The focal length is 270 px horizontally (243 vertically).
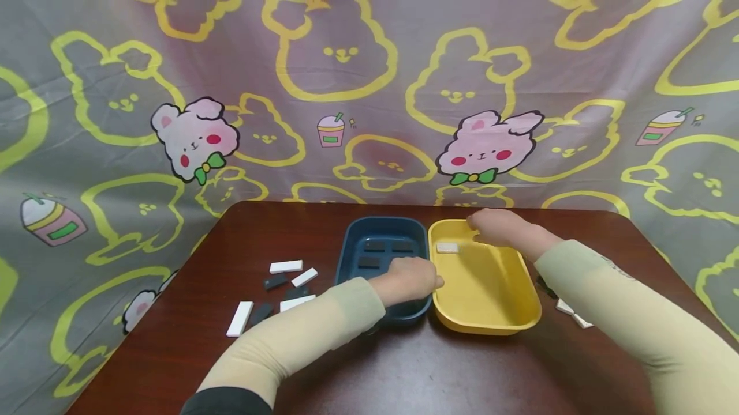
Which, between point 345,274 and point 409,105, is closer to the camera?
point 409,105

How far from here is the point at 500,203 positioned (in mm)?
683

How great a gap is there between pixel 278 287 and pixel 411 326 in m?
0.270

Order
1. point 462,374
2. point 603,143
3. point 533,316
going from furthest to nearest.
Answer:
point 603,143
point 533,316
point 462,374

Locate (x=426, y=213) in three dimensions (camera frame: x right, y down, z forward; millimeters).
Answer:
(152, 17, 733)

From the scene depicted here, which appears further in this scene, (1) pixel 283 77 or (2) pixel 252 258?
(2) pixel 252 258

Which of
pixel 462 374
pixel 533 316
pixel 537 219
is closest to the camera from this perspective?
pixel 462 374

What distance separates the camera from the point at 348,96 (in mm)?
489

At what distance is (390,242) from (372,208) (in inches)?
6.67

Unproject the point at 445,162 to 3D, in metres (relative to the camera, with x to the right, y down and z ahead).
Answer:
(0.160, -0.106, 0.577)

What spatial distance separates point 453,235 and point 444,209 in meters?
0.159

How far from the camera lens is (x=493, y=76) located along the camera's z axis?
44.6cm

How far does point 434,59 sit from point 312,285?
48.9 centimetres

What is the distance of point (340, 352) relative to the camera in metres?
0.442

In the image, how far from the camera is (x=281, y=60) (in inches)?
17.63

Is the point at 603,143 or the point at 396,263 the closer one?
the point at 396,263

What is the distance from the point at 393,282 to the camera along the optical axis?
37.1cm

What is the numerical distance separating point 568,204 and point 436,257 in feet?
1.202

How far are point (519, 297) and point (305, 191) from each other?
0.545m

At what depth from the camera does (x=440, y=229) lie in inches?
23.03

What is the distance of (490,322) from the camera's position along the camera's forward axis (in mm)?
447

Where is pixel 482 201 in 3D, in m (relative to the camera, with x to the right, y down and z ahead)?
(0.281, -0.017, 0.677)

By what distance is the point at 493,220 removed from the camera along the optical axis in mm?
435
